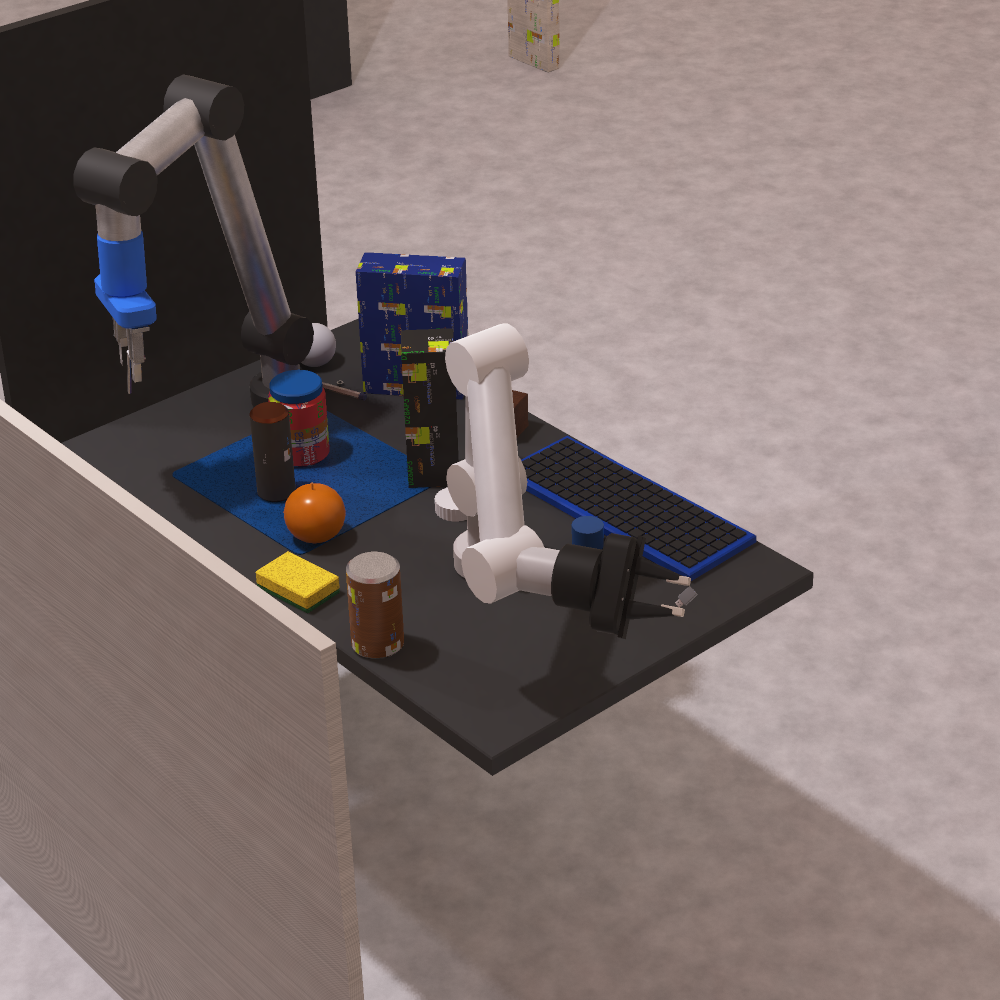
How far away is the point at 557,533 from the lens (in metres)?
2.927

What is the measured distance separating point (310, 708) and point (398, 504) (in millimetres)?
711

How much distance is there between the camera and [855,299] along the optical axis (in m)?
4.859

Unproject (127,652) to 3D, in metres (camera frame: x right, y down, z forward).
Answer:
(-0.451, 0.185, 2.642)

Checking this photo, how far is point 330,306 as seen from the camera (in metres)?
4.887

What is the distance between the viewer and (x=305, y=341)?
3.166 m

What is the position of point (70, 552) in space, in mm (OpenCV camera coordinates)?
(-523, 64, 2659)

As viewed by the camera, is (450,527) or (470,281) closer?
(450,527)

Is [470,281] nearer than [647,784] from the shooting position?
No

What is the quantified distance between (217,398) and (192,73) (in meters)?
0.476

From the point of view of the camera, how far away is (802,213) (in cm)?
522.7

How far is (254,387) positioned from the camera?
125.90 inches

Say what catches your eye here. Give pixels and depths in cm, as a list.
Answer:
- can (272, 451): 295.4 cm

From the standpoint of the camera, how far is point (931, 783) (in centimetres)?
349.2

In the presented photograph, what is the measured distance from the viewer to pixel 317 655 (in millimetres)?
2261

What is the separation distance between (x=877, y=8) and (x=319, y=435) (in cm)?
379.5

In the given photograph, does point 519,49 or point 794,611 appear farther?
point 519,49

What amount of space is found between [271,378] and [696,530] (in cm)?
69.4
